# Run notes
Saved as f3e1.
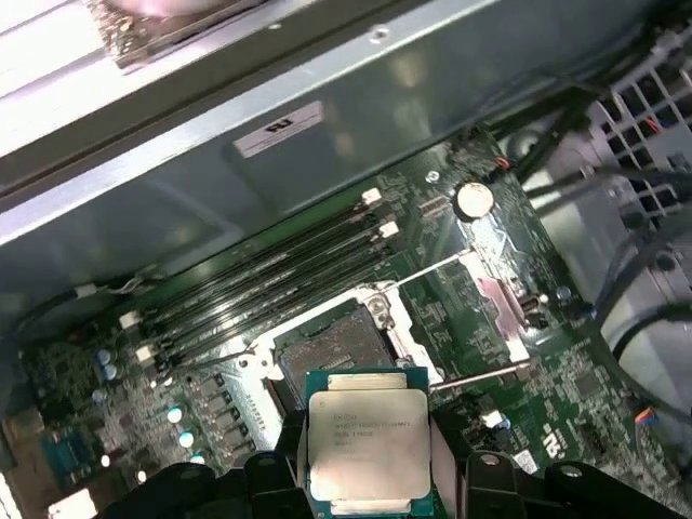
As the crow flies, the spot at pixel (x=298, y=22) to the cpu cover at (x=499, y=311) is 19.2 cm.
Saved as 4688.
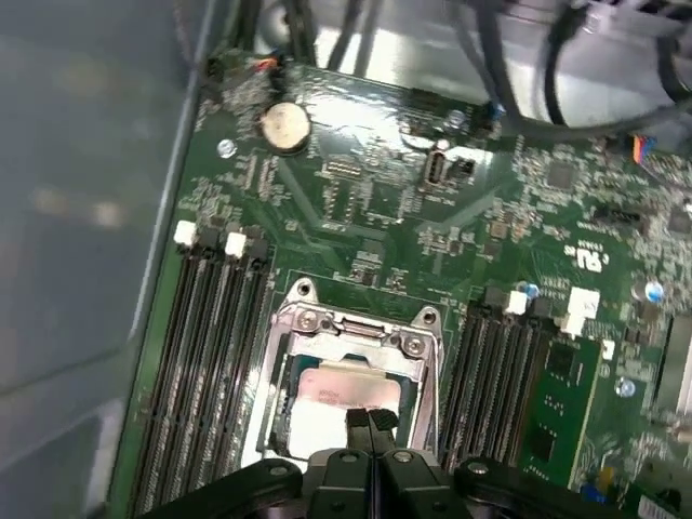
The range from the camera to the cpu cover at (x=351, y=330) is 18.1 cm.
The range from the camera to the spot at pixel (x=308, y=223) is 18.7 cm.
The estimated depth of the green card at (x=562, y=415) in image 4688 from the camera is 16.4 cm.
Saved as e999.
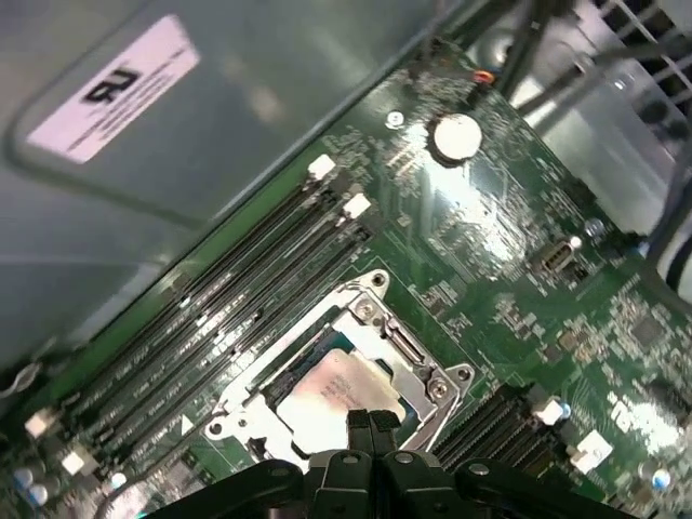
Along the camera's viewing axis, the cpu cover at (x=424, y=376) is 18.2 cm out.
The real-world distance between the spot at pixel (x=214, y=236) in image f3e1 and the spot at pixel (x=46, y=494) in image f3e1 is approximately 15.8 cm.
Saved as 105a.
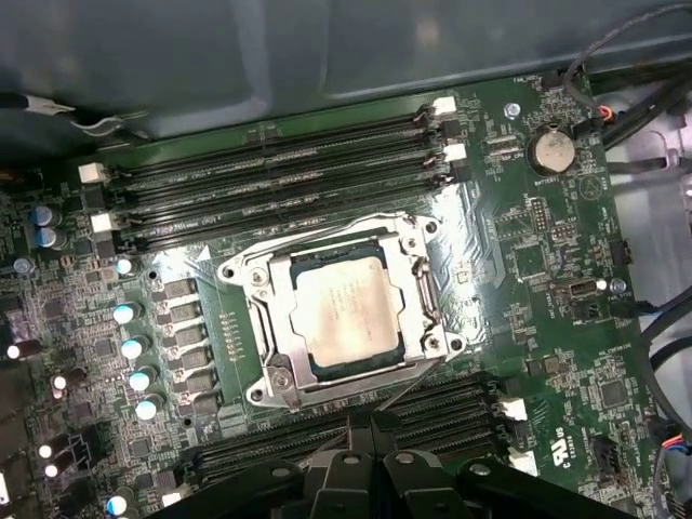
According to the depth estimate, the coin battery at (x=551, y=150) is 20.1 cm from the camera.
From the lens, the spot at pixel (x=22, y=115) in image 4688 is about 9.6 cm away.
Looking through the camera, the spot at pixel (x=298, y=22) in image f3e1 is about 10.2 cm away.
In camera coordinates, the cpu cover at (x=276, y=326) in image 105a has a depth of 18.6 cm.
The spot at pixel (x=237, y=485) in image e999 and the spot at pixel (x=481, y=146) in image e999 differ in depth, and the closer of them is the spot at pixel (x=237, y=485) in image e999.
